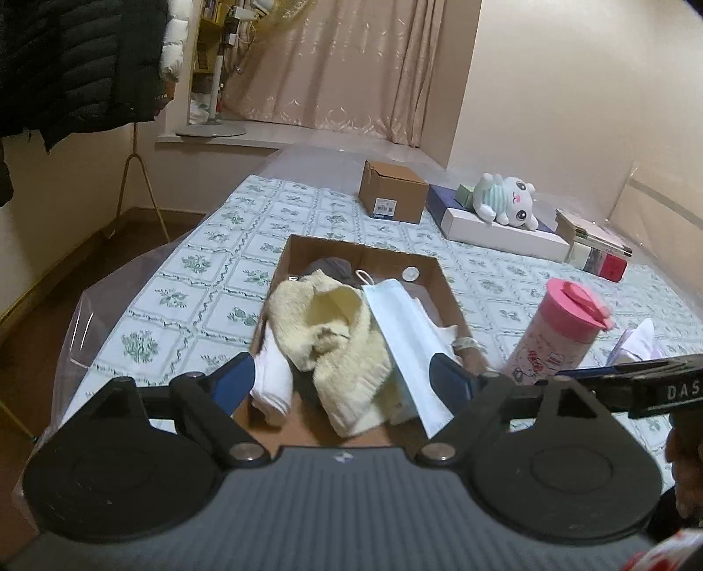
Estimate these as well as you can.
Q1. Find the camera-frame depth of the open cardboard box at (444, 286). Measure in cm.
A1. Approximately 41.7 cm

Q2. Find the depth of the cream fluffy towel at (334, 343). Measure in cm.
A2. Approximately 28.1 cm

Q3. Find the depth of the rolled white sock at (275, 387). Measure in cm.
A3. Approximately 24.9 cm

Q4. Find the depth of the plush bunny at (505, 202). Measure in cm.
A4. Approximately 69.1 cm

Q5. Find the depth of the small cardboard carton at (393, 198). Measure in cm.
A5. Approximately 72.5 cm

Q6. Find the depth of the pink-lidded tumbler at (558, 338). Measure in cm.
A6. Approximately 29.0 cm

